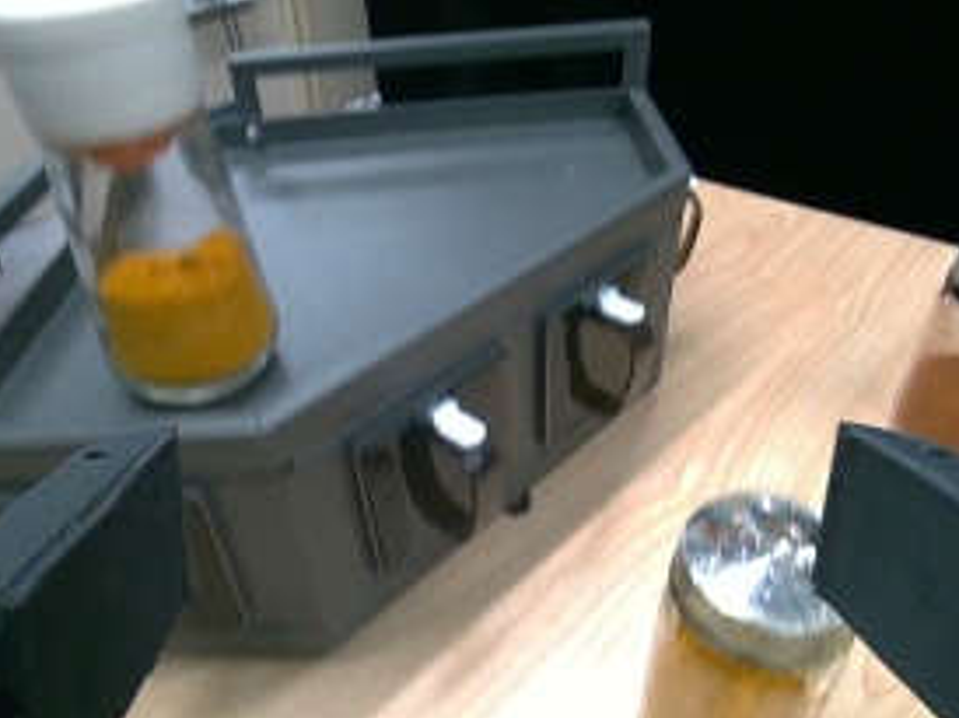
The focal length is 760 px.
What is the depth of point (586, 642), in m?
0.319
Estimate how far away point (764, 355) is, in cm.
45.8
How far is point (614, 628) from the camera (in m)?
0.323
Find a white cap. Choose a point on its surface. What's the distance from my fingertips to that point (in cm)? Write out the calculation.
Where the fingertips would meet: at (485, 468), depth ≈ 11.4 cm
White cap: at (96, 57), depth ≈ 21.1 cm
Ahead = object depth - fingertip depth = 21.1 - 11.4 = 9.7 cm
Right of the fingertips ≈ -10.0 cm
Down from the fingertips ≈ -10.8 cm
Total distance = sqrt(ahead^2 + right^2 + down^2) = sqrt(9.7^2 + (-10.0)^2 + (-10.8)^2) = 17.6 cm
